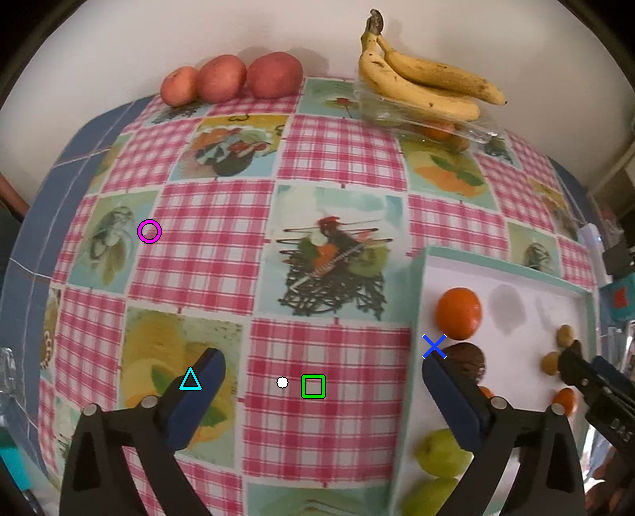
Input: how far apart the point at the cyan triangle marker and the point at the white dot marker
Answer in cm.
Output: 9.0 cm.
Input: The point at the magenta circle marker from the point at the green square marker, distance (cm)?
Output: 20.2 cm.
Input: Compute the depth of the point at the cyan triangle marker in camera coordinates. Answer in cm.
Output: 7.8 cm.
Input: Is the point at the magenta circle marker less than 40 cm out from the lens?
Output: Yes.
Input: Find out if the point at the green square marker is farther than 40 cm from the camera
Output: No.
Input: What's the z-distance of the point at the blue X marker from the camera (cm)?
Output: 16.9 cm.
